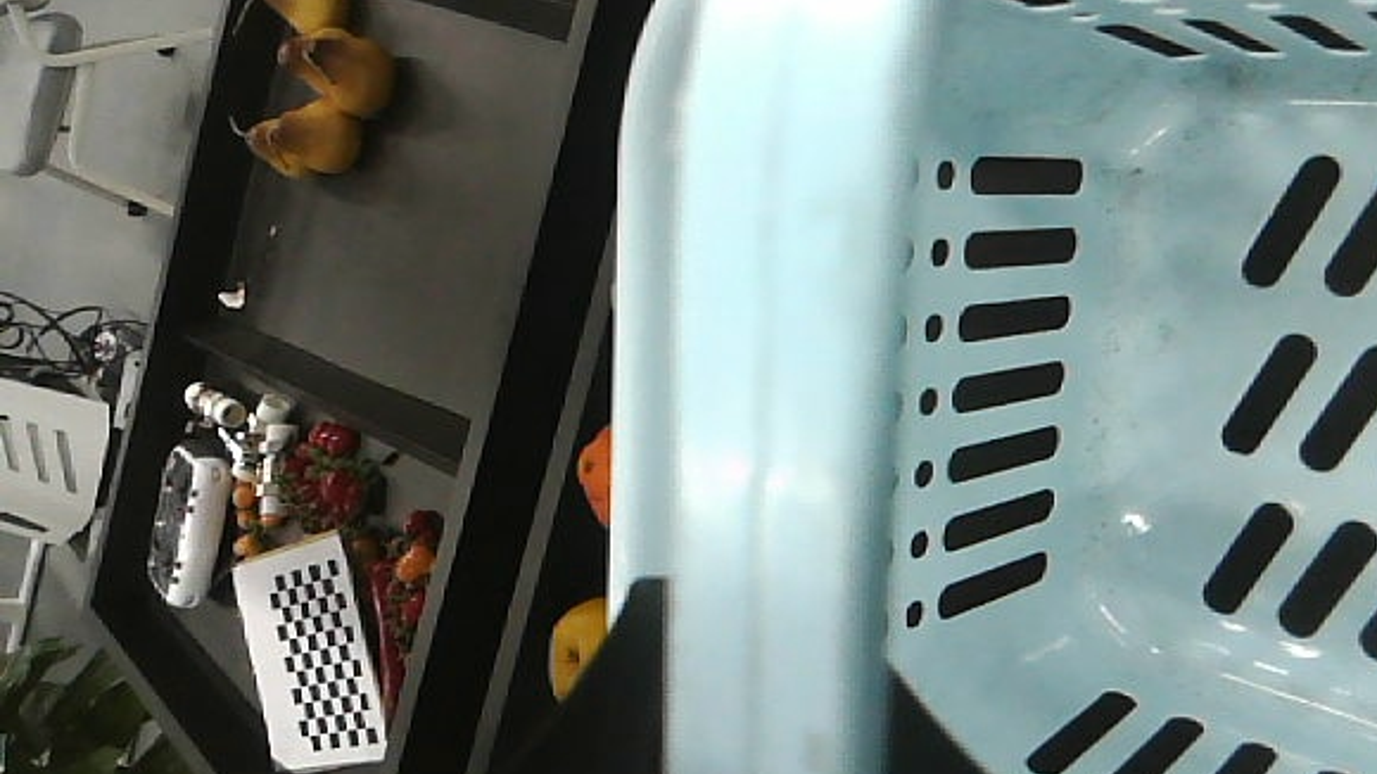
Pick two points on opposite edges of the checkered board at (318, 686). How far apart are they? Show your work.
True size ≈ 21.1 cm
Opposite edges: (287, 544), (336, 767)
Apparent size = √((336 − 287)² + (767 − 544)²) = 228 px
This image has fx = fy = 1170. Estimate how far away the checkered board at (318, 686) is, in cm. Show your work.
Distance from the camera = focal length × true size / apparent size = 1170 × 21.1 / 228 = 108.3 cm
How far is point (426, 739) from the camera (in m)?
0.939
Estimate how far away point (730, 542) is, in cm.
7.6
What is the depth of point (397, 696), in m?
1.033
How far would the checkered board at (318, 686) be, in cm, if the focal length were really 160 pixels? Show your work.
Distance from the camera = focal length × true size / apparent size = 160 × 21.1 / 228 = 14.8 cm
